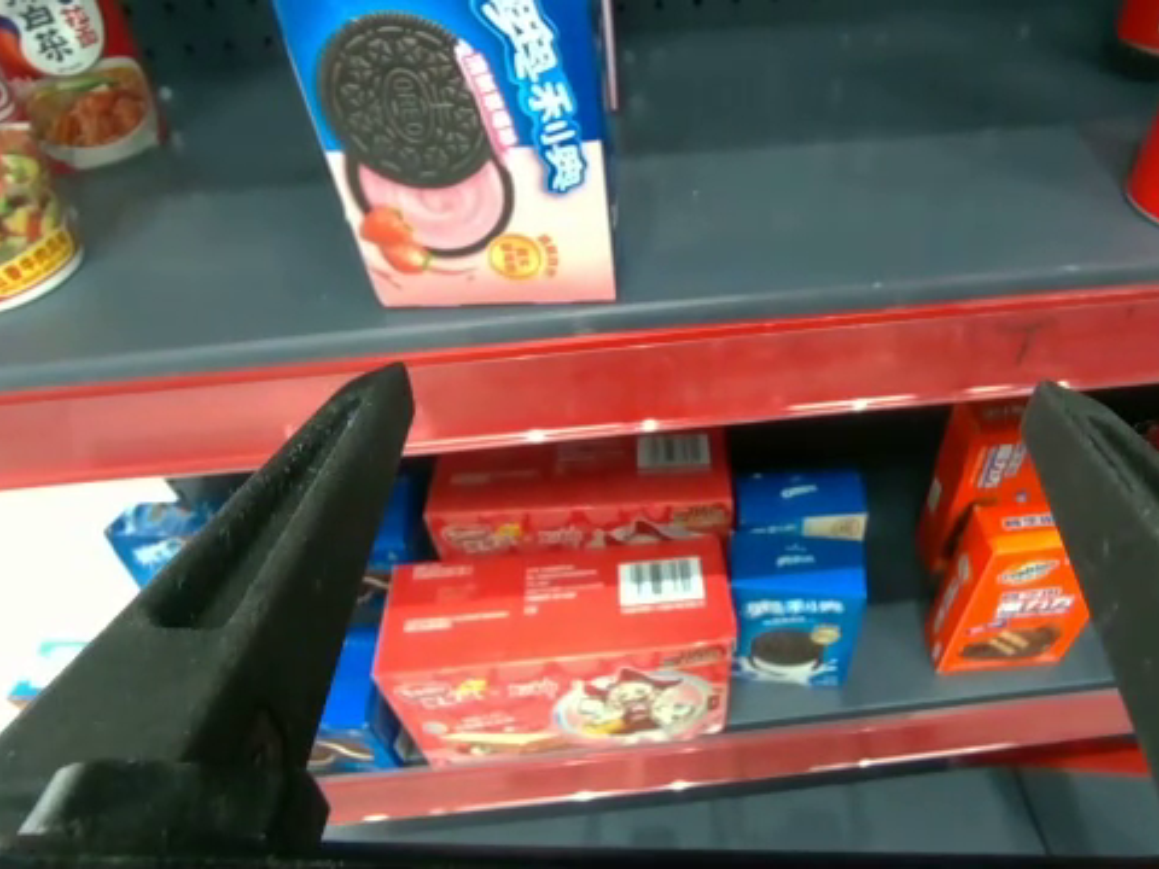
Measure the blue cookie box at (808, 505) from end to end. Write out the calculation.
Physical size ≈ 9.8 cm
Endpoints: (737, 505), (865, 505)
Size in pixels = 865 - 737 = 128 px
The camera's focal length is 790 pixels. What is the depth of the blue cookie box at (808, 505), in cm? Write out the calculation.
Depth = focal length × physical size / size in pixels = 790 × 9.8 / 128 = 60.5 cm
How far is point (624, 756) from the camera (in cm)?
62.0
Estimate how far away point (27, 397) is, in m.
0.316
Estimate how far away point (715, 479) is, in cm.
61.0
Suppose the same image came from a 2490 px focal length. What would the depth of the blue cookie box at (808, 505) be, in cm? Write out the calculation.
Depth = focal length × physical size / size in pixels = 2490 × 9.8 / 128 = 190.6 cm
